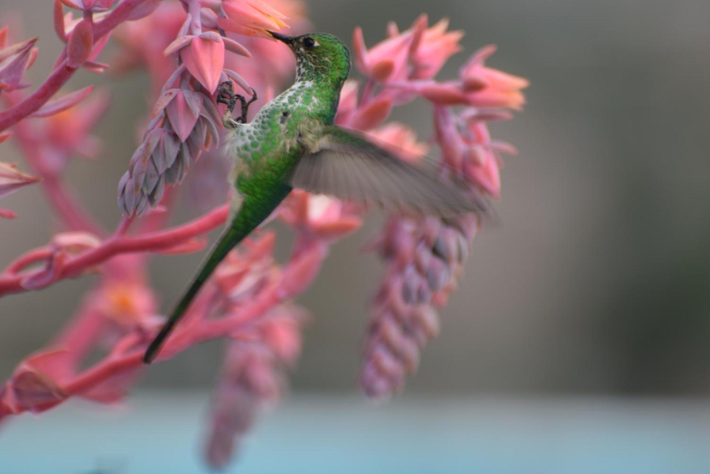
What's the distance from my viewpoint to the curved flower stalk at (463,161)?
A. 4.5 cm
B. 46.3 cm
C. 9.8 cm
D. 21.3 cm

B.

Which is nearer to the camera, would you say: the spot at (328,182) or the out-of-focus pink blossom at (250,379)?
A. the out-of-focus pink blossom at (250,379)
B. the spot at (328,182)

B.

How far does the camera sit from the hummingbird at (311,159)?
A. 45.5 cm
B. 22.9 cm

A.

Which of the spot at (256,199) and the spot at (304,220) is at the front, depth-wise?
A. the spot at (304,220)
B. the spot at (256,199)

B.

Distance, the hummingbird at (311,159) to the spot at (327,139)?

1.1 cm

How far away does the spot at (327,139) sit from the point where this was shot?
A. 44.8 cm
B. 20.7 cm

A.

